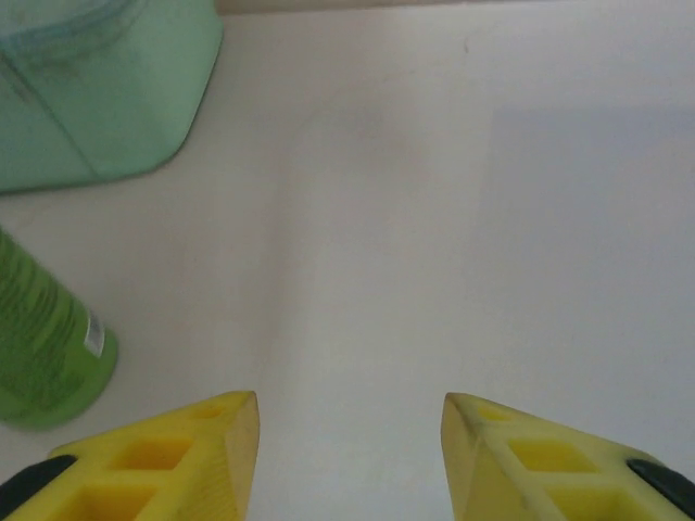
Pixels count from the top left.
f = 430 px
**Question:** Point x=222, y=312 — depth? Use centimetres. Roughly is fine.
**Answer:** 19 cm

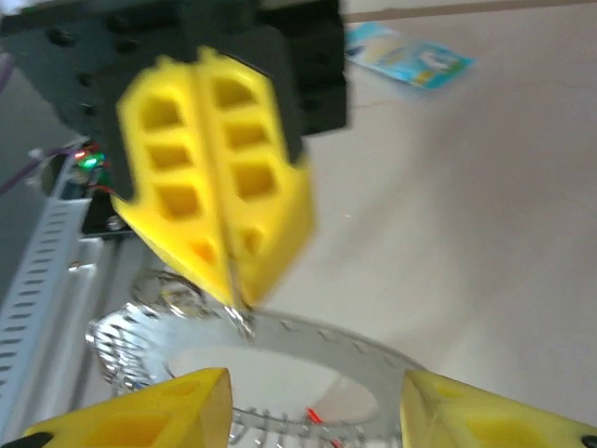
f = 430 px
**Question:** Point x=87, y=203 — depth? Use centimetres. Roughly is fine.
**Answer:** 42 cm

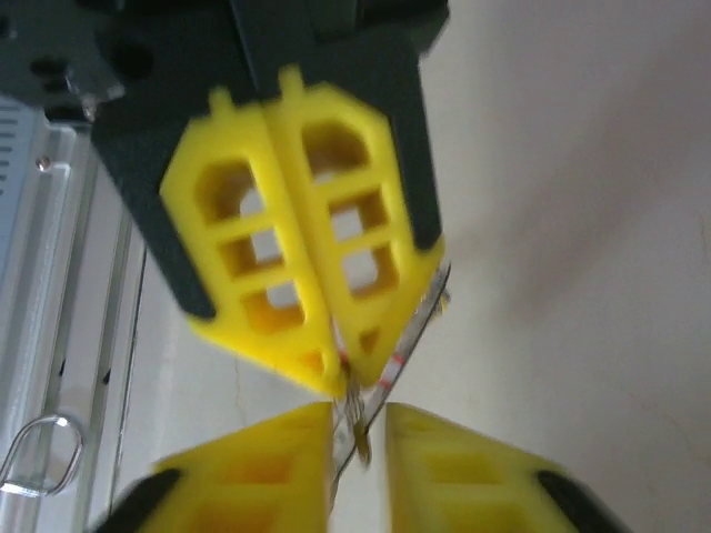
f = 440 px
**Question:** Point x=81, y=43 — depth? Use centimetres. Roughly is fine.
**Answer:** 7 cm

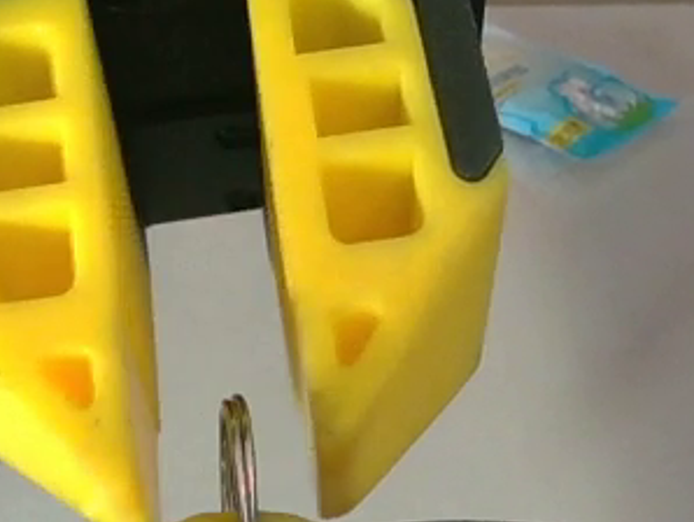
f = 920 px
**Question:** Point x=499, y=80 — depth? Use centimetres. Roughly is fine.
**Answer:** 55 cm

